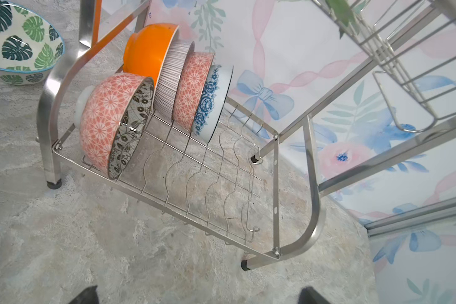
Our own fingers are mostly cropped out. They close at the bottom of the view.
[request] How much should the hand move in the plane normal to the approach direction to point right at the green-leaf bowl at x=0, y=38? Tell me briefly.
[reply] Go 0.280 m left and 0.119 m up.
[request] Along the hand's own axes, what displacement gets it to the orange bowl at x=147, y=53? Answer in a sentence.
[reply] Move the gripper 0.061 m left, 0.099 m up and 0.243 m forward.
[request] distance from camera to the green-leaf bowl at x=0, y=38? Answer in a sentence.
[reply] The distance from the camera to the green-leaf bowl at x=0, y=38 is 0.303 m.
